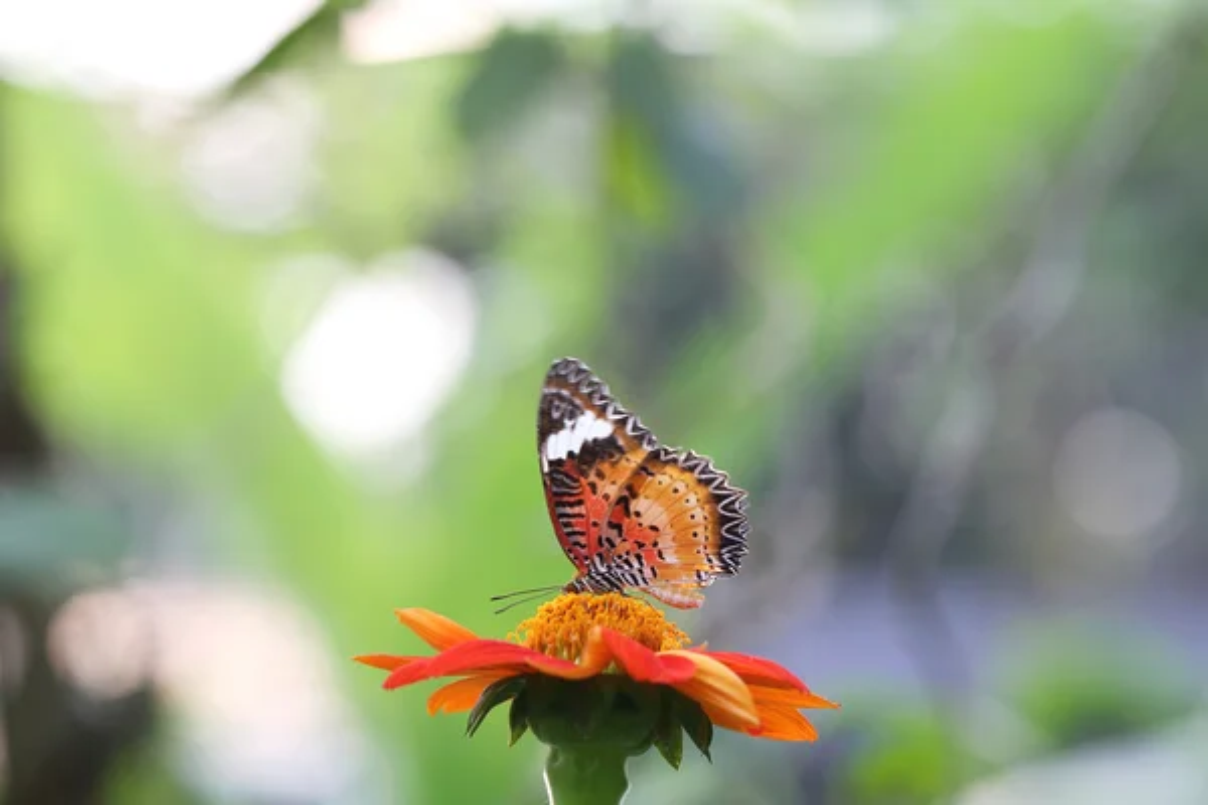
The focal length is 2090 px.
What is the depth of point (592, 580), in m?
0.359
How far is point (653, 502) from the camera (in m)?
0.360
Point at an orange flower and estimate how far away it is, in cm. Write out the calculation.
Location: (607, 655)
Edge pixels: (357, 659), (832, 703)
Span in the image = √((832 − 357)² + (703 − 659)²) = 477 px
Actual span ≈ 7.2 cm
Distance = focal length × actual span ÷ span in the image = 2090 × 7.2 ÷ 477 = 31.5 cm
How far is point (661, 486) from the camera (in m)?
0.358
